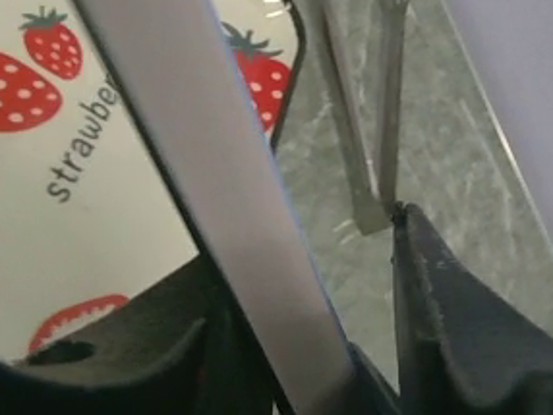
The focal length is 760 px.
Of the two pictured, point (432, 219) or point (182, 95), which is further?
point (432, 219)

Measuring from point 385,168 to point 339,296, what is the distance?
123 mm

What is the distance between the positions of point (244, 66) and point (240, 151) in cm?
43.5

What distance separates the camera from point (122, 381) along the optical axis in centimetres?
6.4

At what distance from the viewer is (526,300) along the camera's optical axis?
63.7 cm

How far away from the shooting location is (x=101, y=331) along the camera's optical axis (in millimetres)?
89

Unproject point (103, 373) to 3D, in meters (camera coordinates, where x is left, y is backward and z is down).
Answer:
(0.015, -0.071, 0.014)

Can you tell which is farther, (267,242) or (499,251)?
(499,251)

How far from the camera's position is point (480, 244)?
0.620 metres

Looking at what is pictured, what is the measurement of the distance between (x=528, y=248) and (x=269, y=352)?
60.7 centimetres

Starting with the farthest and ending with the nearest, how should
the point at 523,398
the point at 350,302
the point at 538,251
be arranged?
the point at 538,251, the point at 350,302, the point at 523,398

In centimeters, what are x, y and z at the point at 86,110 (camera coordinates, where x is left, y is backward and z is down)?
(10.1, -42.1, -5.3)

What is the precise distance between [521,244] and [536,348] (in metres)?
0.614

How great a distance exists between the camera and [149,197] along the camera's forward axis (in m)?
0.427

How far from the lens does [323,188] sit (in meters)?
0.523

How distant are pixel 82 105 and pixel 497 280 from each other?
1.209 ft

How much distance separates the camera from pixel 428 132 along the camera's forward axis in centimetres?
62.7

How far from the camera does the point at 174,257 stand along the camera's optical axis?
425 millimetres

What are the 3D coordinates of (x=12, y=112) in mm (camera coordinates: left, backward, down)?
(131, -394, -48)

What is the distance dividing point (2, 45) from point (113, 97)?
0.207 ft

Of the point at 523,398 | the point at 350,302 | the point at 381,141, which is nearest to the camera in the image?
the point at 523,398

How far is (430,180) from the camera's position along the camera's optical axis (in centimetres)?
60.5

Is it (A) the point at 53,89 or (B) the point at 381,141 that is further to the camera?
(B) the point at 381,141
